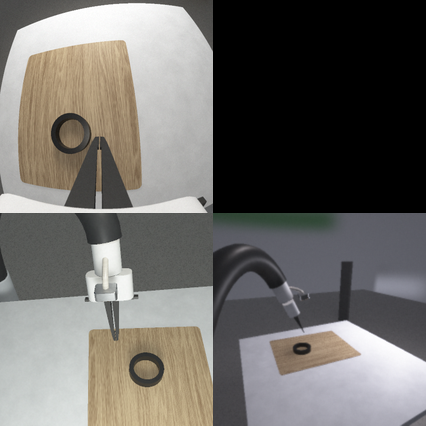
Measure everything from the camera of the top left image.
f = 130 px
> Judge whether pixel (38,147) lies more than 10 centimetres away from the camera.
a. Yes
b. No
a.
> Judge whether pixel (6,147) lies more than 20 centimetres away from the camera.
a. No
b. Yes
b.
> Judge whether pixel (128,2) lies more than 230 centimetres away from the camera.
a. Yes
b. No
b.
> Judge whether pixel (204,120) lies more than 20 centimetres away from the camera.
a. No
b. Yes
b.
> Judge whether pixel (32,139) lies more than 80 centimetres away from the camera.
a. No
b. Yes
a.
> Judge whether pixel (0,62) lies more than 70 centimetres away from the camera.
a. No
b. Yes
b.
